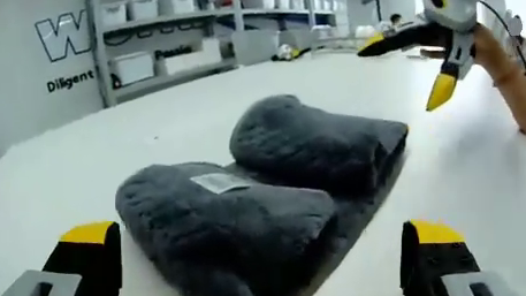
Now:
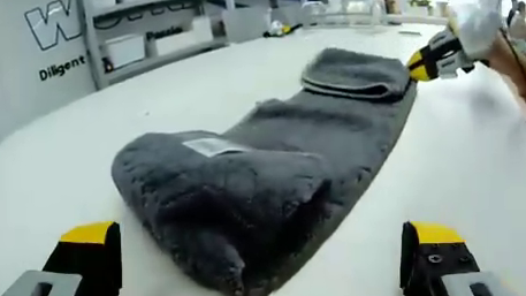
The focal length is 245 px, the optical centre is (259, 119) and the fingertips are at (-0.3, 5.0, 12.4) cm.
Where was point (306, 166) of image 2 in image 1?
[314, 204]
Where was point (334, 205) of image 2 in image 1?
[340, 239]
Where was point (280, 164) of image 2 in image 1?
[288, 201]
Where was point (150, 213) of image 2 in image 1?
[158, 249]
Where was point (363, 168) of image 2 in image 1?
[366, 202]
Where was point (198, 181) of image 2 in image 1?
[208, 219]
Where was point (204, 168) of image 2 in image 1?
[213, 206]
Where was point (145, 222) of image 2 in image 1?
[153, 257]
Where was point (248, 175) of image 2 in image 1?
[258, 214]
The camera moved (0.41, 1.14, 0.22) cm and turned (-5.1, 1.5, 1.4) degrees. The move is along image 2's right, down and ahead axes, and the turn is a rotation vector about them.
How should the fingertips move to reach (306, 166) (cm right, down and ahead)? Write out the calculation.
In image 1: (314, 204)
Lens distortion: too large to triangulate
Depth ~ 15.8 cm
Right of the camera = (x - centre x) * depth / focal length = (306 - 259) * 15.8 / 245 = 3.0 cm
Down from the camera = (y - centre y) * depth / focal length = (166 - 119) * 15.8 / 245 = 3.0 cm
Offset = (right, down, depth) - fingertips = (3.0, 3.0, 15.8) - (-0.3, 5.0, 12.4) = (3.3, -2.0, 3.4) cm
Would closing now pinch that exact spot? no
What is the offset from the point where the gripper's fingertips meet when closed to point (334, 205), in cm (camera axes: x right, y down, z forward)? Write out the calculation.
In image 1: (340, 239)
Lens distortion: too large to triangulate
Depth ~ 15.9 cm
Right of the camera ~ 5.2 cm
Down from the camera ~ 6.0 cm
Offset = (right, down, depth) - fingertips = (5.2, 6.0, 15.9) - (-0.3, 5.0, 12.4) = (5.5, 1.0, 3.5) cm
Would closing now pinch that exact spot? no
